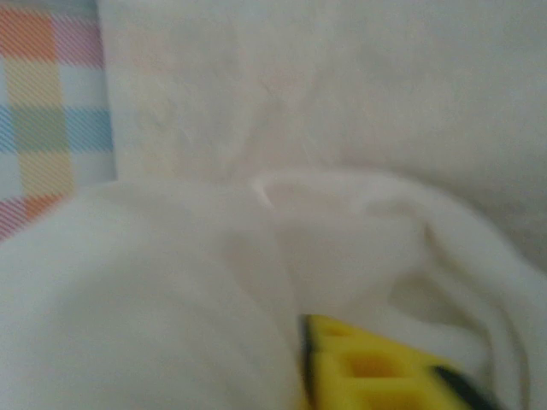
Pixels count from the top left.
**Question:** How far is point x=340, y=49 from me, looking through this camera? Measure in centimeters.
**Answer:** 21.2 cm

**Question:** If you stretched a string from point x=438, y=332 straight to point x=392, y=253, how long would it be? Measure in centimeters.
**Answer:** 4.5 cm

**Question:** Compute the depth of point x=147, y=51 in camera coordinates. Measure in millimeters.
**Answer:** 469 mm

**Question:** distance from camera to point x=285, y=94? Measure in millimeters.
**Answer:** 258 mm

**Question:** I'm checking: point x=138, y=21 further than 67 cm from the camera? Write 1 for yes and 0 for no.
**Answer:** 0

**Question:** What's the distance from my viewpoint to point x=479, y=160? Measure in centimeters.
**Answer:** 15.8 cm

